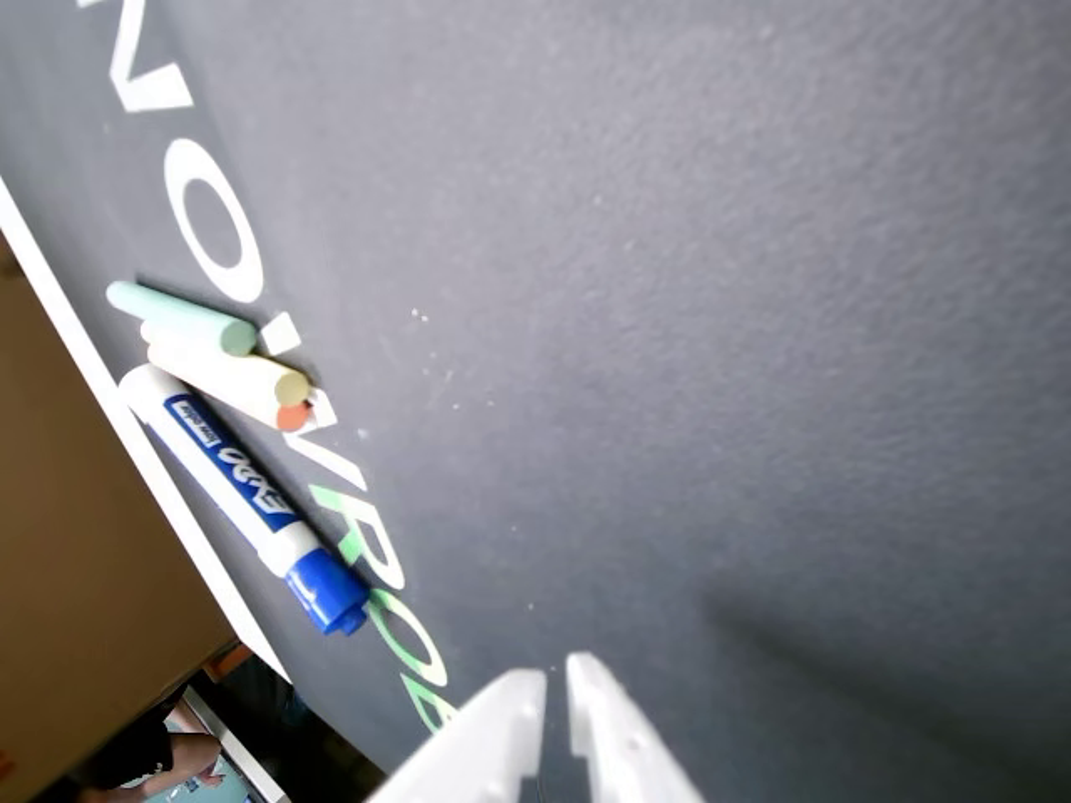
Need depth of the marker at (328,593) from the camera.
Approximately 18 cm
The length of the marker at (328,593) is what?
Approximately 12 cm
